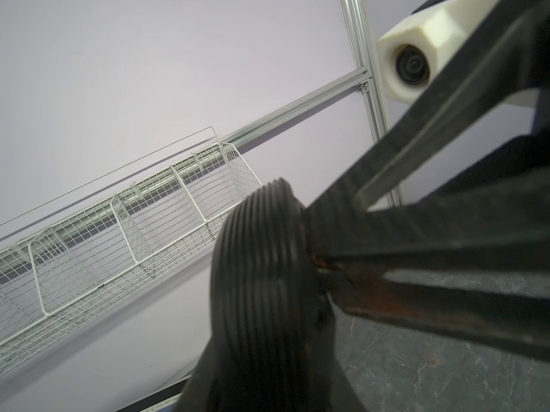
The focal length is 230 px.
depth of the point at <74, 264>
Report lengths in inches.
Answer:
16.3 inches
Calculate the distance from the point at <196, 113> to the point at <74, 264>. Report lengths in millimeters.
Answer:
359 millimeters
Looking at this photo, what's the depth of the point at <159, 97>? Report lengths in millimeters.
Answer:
434 millimeters
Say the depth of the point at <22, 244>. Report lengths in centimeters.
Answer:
37.0 centimeters
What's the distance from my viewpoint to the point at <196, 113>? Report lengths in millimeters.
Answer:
470 millimeters
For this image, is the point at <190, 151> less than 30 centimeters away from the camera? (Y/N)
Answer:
N
